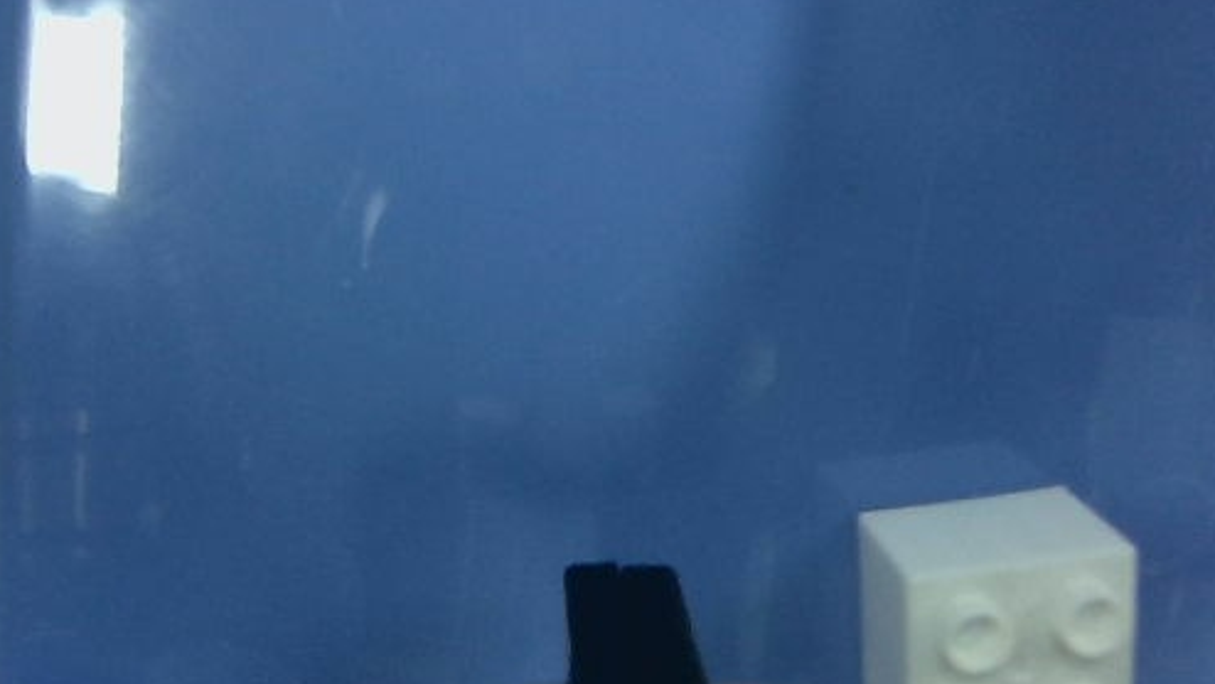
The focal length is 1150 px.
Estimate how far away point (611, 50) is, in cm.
15.8
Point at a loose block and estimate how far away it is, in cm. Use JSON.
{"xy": [997, 606], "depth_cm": 16.1}
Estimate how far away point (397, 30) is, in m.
0.155
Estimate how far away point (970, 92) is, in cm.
16.4
